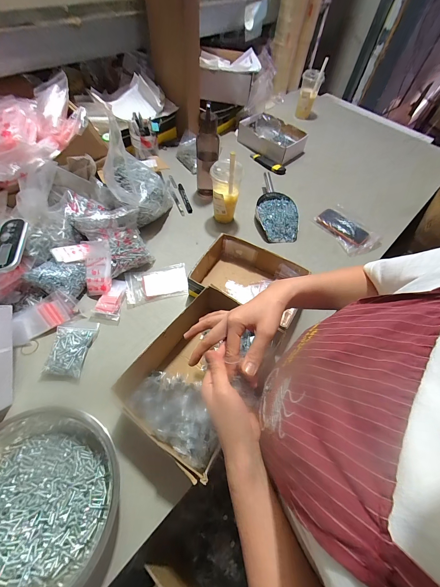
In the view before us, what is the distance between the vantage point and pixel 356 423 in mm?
203

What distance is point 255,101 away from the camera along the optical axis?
101.8 cm

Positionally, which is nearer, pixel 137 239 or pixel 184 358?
pixel 184 358

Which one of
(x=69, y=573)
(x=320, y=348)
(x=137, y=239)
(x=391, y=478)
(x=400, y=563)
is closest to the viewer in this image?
(x=400, y=563)

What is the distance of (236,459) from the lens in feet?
0.925

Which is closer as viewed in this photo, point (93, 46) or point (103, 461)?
point (103, 461)

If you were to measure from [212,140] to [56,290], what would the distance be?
1.876 feet

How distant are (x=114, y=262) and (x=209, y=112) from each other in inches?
18.04

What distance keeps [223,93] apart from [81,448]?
4.146 ft

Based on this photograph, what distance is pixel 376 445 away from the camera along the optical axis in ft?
0.599

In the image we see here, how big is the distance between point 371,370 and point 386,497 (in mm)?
93

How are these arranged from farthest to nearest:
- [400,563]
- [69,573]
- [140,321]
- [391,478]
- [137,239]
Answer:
[137,239] → [140,321] → [69,573] → [391,478] → [400,563]

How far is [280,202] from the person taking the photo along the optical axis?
770 millimetres

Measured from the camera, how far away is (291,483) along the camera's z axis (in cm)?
22.9

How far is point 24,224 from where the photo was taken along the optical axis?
0.521 metres

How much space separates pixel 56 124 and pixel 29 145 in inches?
4.80

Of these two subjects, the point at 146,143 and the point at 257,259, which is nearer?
the point at 257,259

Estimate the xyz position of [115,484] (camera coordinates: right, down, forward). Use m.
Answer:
(-0.156, 0.286, 0.364)

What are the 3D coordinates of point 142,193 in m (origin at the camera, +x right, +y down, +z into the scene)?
(-0.193, -0.250, 0.608)

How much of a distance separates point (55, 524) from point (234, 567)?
1.322 ft

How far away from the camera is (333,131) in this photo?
1112mm

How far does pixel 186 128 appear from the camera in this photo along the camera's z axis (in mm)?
937

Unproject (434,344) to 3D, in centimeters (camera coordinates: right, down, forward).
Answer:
(18.0, 4.3, 20.5)
